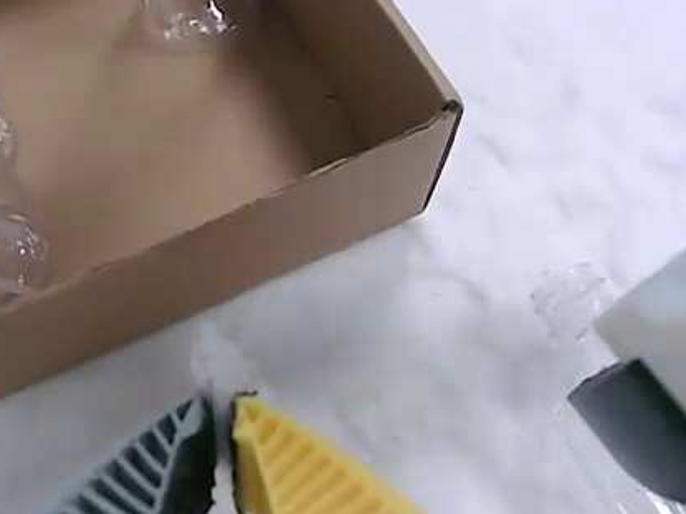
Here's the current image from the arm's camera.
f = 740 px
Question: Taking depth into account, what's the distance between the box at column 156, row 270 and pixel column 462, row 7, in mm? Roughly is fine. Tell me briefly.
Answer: Around 161 millimetres, point to point.

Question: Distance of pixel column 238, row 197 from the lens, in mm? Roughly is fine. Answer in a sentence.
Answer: That's 248 millimetres.

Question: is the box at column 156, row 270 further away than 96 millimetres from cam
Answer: Yes

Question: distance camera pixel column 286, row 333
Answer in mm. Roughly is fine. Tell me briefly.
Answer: Depth: 223 millimetres.

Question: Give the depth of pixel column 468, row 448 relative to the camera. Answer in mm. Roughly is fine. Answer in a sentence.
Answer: It's 205 millimetres away.

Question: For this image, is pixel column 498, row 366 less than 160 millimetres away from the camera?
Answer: No

